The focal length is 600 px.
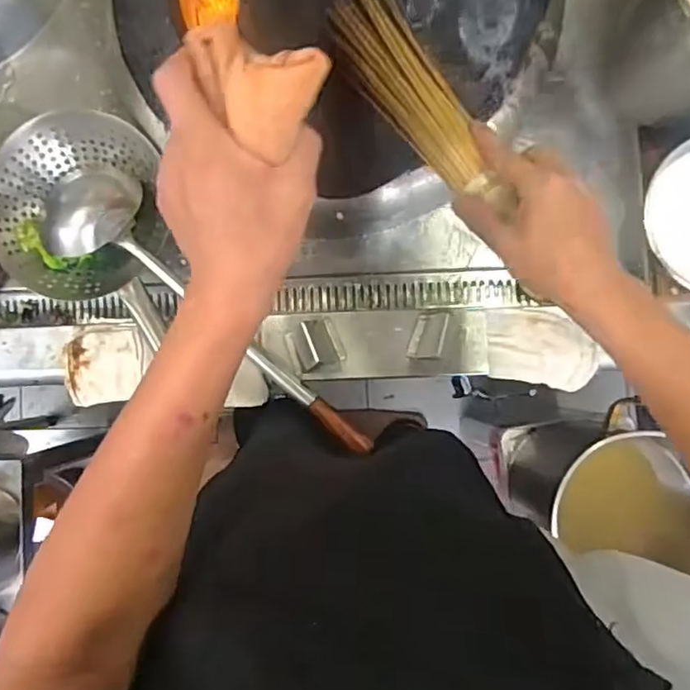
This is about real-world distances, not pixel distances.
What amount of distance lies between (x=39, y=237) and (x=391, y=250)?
0.456 m

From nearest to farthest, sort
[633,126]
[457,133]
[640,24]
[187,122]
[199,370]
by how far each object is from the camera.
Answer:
[187,122]
[199,370]
[457,133]
[640,24]
[633,126]

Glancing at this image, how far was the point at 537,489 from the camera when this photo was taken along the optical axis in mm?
1141

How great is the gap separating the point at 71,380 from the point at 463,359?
1.577ft

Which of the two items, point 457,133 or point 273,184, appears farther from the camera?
point 457,133

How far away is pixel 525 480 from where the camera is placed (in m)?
1.153

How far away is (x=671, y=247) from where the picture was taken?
2.209ft

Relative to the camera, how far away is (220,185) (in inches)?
12.86

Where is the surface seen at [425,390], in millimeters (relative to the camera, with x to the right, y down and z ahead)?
(185, 110, 1543)

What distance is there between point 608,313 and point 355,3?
0.329m

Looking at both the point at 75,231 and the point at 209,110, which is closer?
the point at 209,110

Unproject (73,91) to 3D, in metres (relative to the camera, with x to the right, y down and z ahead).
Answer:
(-0.398, -0.369, 0.823)

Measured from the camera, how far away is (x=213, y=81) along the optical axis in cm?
31.7

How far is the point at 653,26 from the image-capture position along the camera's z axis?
648 millimetres

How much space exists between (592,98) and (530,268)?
44.2 cm

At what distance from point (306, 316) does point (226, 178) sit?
1.361 ft

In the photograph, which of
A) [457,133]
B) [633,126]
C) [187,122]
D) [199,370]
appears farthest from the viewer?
[633,126]

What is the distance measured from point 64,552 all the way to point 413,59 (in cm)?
46.6

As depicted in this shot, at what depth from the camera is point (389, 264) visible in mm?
806

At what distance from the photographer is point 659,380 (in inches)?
17.31

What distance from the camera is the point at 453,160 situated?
0.521m

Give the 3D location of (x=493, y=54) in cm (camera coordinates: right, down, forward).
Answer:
(15.0, -30.7, 66.3)

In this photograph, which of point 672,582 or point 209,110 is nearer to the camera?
point 209,110
